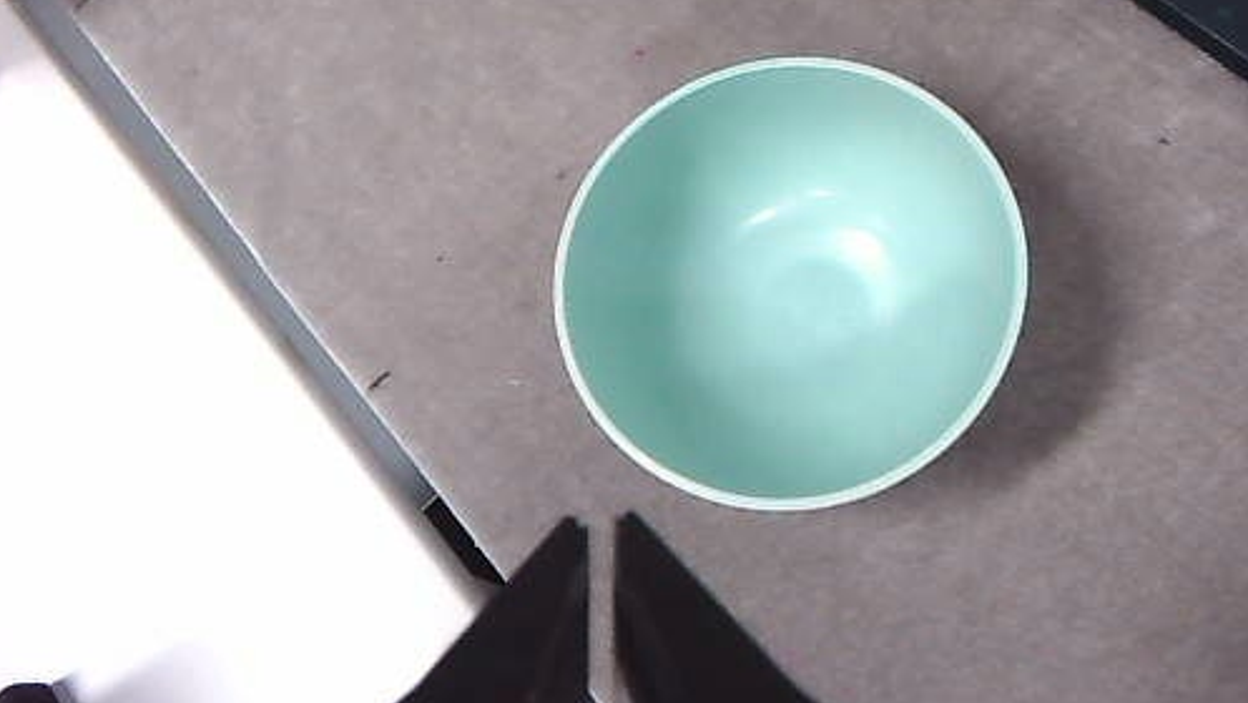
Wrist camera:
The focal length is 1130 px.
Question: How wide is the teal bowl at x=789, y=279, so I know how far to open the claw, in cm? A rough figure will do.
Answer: approx. 12 cm

